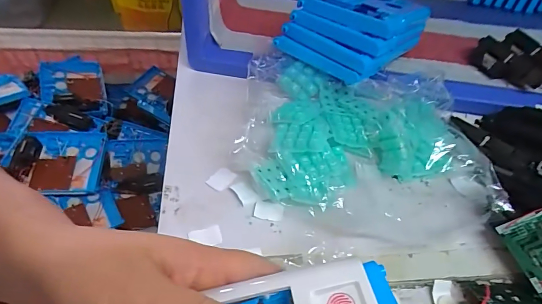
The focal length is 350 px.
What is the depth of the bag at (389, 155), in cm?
39.0
